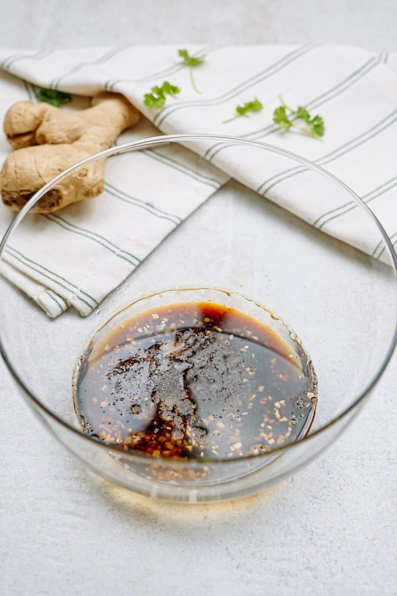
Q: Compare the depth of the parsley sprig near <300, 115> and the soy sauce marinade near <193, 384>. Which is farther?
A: It's the parsley sprig.
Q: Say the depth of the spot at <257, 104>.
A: Approximately 67.4 cm.
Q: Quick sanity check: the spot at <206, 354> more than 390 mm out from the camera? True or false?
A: True
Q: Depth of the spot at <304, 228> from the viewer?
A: 62.1 cm or so.
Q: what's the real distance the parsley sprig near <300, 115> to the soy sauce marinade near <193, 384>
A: approx 22.1 cm
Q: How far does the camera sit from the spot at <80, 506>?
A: That's 52.8 cm.
